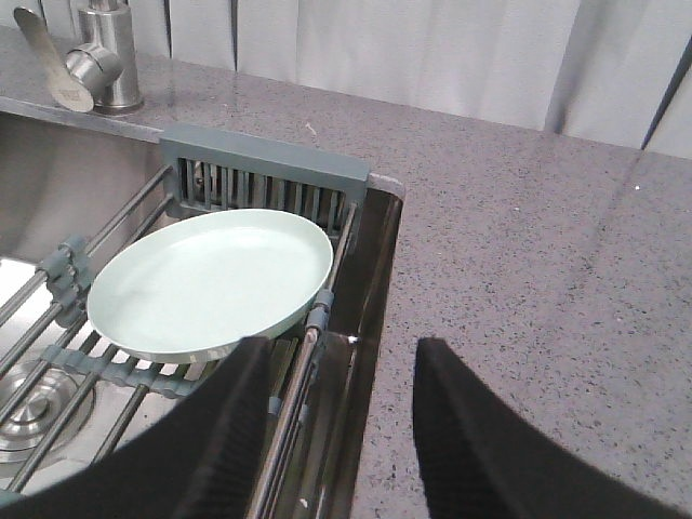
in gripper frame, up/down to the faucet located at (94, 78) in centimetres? The faucet located at (94, 78) is 3.4 centimetres up.
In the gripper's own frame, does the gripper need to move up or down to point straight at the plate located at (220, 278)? Move the gripper down.
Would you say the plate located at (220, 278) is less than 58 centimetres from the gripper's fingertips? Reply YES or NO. YES
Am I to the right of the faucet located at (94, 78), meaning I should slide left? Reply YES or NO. YES
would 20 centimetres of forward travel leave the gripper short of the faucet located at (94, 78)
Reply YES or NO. YES
